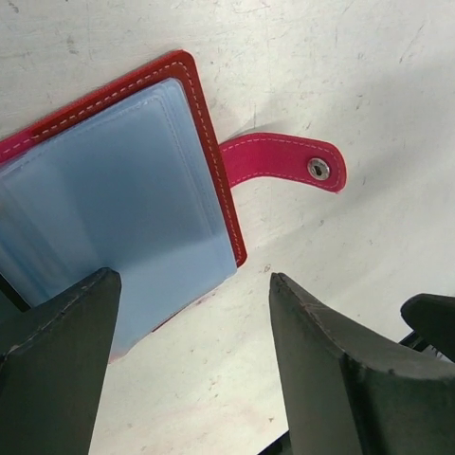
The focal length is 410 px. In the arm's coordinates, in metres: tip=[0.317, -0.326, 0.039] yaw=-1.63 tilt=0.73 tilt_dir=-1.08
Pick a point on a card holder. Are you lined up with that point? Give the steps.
Card holder: at (98, 191)
Where the gripper would land, going straight down: (166, 257)
Offset right in the picture: about -0.023 m
Offset up in the picture: about 0.034 m
Picture right, in the arm's axes = (cos(yaw), sin(yaw)) = (cos(-1.63), sin(-1.63)) = (-0.059, -0.998)
Picture up, in the arm's axes = (-sin(yaw), cos(yaw)) = (0.998, -0.059)
Move = offset right * picture right + offset up * picture up = -0.023 * (-0.059, -0.998) + 0.034 * (0.998, -0.059) = (0.035, 0.021) m
Goal = tip + move = (0.317, -0.326) + (0.035, 0.021) = (0.352, -0.305) m
Length of the move = sqrt(0.035^2 + 0.021^2) = 0.041 m
Lined up (within 0.02 m)? 0.041 >= 0.02, so no
